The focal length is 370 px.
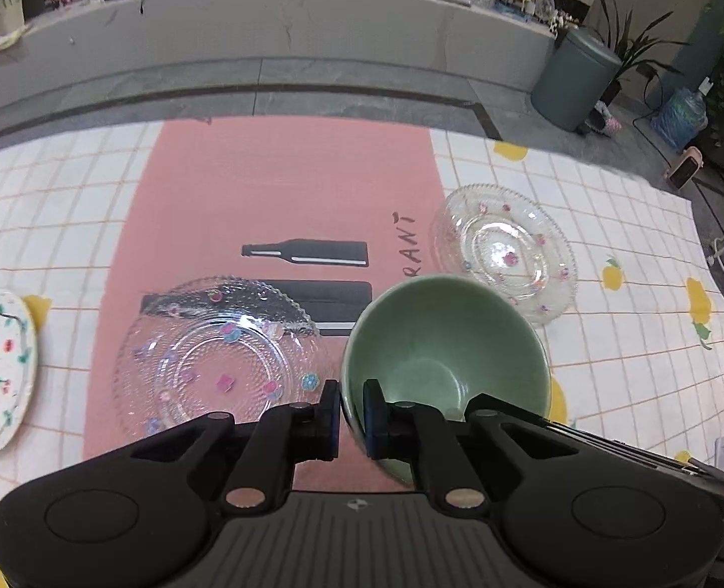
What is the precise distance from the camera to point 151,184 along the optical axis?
299 millimetres

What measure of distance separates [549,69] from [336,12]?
839 mm

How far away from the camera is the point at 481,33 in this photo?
1089mm

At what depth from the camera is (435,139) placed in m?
0.385

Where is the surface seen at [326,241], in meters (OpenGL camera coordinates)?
(-0.029, 0.043, -0.300)

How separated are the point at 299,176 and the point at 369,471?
0.253 m

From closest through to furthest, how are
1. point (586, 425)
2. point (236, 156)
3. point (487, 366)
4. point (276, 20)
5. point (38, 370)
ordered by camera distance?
point (487, 366) < point (38, 370) < point (586, 425) < point (236, 156) < point (276, 20)

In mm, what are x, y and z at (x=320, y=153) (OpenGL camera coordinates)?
(-40, 137, -345)

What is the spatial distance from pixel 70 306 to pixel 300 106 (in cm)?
95.6

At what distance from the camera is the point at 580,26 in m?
1.155

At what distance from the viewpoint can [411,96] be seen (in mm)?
1124

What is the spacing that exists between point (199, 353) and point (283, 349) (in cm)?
6.0

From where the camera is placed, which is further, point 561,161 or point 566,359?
point 561,161

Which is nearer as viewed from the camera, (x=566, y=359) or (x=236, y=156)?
(x=566, y=359)

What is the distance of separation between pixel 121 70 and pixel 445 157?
4.386ft

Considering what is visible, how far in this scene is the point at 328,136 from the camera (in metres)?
0.358

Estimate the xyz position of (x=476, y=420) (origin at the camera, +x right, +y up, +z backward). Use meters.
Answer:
(0.031, -0.034, -0.094)

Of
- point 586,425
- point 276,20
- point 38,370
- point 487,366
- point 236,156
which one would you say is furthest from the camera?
point 276,20

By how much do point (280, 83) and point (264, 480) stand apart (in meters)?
1.243

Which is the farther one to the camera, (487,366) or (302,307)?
(302,307)

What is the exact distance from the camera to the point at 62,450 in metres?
0.184

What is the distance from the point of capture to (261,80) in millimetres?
1045

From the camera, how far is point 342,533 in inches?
2.01
